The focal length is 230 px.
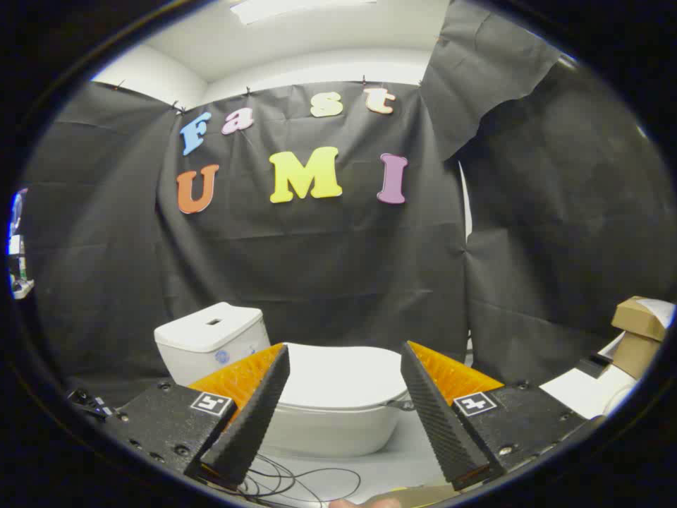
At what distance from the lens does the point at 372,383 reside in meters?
0.484

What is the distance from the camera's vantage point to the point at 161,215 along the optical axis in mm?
1225

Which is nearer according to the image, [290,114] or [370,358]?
[370,358]

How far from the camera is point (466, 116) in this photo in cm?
71.9

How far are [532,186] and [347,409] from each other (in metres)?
0.916

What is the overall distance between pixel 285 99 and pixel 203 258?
134.2 cm

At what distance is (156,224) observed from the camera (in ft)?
3.896

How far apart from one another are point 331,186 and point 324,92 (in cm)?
83.8

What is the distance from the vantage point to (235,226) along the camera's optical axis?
125.8 centimetres

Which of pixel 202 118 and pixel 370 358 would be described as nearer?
pixel 370 358

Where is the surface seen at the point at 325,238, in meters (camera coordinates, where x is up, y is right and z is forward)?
(0.094, -0.071, 1.222)

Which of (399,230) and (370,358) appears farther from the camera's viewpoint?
(399,230)

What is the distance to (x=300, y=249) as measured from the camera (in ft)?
4.072

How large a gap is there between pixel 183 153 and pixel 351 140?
1241mm

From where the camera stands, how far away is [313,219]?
3.951 feet

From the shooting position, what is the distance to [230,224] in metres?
1.259

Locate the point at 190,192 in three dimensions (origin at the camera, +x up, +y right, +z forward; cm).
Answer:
(48.4, -101.8, 124.9)

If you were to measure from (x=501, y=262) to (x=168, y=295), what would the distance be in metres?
1.962

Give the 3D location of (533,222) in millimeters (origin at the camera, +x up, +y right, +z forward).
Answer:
(127, 654, 544)

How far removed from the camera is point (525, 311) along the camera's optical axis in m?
0.575

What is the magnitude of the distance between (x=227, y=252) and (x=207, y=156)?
30.80 inches
